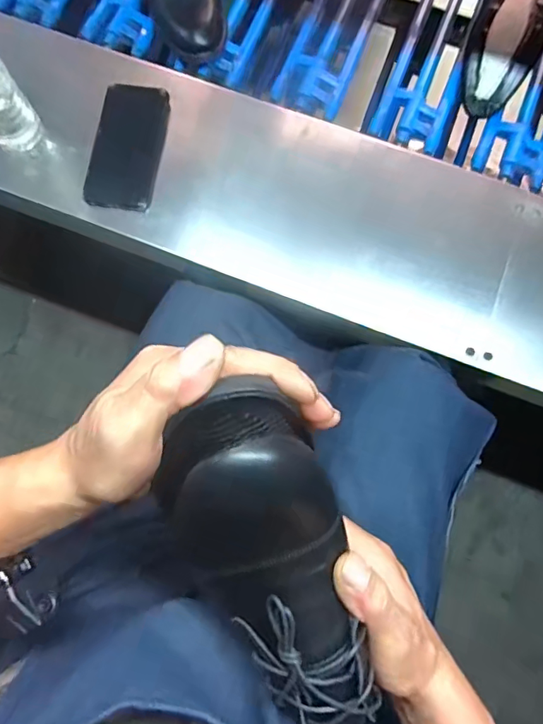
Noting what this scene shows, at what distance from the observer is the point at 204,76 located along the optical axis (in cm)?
66.8

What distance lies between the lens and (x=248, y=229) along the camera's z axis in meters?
0.57

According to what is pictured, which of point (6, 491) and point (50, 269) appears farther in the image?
point (50, 269)

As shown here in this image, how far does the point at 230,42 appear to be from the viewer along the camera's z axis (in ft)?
2.20

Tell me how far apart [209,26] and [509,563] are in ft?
4.53

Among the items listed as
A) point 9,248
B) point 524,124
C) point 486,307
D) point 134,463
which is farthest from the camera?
point 9,248

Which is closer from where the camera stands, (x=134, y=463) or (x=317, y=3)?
(x=134, y=463)

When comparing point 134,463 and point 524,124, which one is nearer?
point 134,463

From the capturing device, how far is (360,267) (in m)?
0.56

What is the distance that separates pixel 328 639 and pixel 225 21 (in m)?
0.77

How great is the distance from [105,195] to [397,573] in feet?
1.70

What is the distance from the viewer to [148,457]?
0.22m

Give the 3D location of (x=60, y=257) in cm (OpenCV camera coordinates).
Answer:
(-62.3, -30.9, 139.1)

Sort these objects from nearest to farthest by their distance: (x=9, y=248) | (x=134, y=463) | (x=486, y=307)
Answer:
(x=134, y=463) < (x=486, y=307) < (x=9, y=248)

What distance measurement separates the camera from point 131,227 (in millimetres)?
568

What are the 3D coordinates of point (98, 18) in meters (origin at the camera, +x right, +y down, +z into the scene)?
(-0.256, -0.507, 0.696)

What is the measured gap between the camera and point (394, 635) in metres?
0.25

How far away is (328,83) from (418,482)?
54.8 cm

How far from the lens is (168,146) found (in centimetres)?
58.8

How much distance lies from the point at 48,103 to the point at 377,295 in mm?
485

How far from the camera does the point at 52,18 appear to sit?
0.70 metres

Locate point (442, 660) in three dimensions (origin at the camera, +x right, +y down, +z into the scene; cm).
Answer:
(10.2, 17.9, 28.2)

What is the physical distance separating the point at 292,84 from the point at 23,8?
1.411 ft
